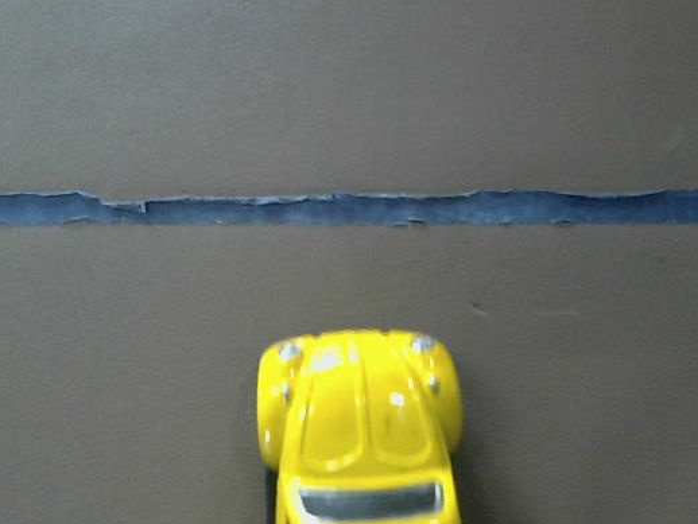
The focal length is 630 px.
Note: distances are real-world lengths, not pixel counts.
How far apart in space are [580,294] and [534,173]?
0.118ft

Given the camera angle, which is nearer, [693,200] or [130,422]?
[130,422]

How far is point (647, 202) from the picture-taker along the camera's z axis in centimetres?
18.0

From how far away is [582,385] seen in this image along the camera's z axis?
16.9cm

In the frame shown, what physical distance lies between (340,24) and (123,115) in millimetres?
68

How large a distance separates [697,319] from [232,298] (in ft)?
0.414

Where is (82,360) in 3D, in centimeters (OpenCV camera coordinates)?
(-6.9, 2.6, 16.1)

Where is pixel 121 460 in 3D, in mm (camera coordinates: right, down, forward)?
(-58, 50, 157)

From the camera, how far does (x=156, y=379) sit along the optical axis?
0.530ft

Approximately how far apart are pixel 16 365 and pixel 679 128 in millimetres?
195

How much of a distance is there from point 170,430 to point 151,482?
0.013 meters

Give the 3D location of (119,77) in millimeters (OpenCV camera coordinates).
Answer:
(-66, -53, 176)

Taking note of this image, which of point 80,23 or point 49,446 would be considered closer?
point 49,446

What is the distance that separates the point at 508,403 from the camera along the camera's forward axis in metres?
0.167

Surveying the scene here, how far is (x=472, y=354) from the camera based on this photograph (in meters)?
0.169

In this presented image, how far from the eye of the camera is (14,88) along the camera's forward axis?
0.570 feet

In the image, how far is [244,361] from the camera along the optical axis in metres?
0.164

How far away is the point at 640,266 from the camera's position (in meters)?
0.176

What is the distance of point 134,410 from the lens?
0.160m
